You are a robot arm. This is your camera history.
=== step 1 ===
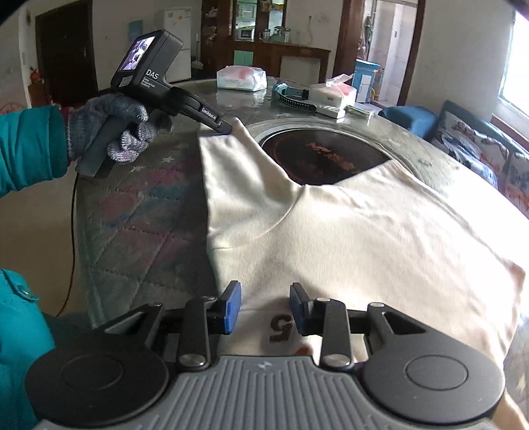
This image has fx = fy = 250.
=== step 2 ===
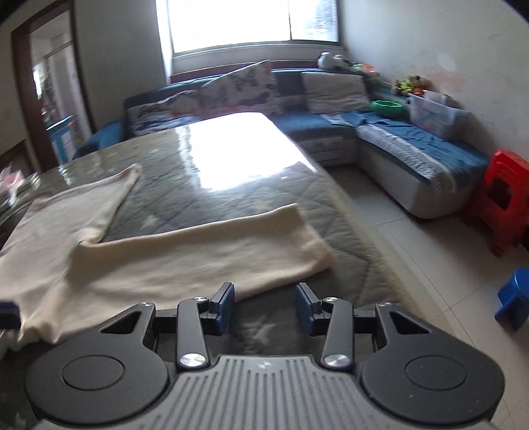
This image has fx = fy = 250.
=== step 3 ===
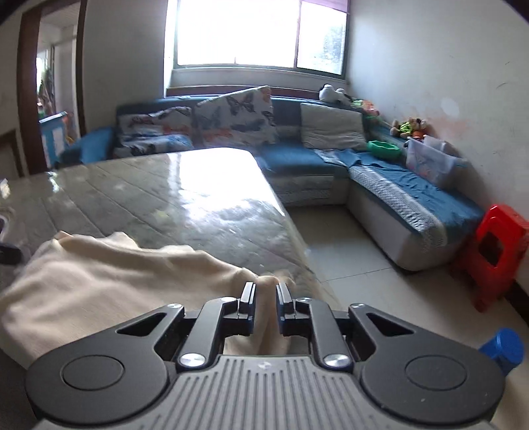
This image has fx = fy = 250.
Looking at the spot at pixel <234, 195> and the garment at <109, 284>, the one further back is the spot at pixel <234, 195>.
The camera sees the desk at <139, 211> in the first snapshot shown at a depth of 24 cm.
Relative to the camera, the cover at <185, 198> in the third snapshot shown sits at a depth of 35 cm.
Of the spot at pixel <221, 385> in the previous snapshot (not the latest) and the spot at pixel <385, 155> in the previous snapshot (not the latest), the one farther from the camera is the spot at pixel <385, 155> in the previous snapshot (not the latest).
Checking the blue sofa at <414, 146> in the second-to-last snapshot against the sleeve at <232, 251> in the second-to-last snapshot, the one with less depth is the sleeve.
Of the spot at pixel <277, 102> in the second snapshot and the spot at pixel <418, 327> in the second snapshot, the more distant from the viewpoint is the spot at pixel <277, 102> in the second snapshot.
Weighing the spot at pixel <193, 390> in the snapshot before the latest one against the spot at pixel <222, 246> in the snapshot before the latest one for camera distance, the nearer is the spot at pixel <193, 390> in the snapshot before the latest one.
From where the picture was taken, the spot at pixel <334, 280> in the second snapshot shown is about 18 cm away.
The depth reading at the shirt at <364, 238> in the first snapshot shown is 23 cm.
